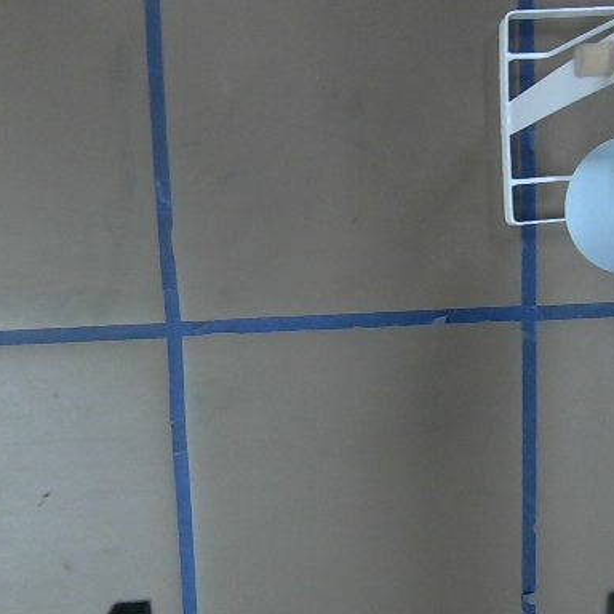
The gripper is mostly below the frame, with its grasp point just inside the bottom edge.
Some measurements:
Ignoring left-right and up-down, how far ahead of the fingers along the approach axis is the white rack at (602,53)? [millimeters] 167
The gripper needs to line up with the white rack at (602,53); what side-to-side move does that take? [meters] 0.105 to the right
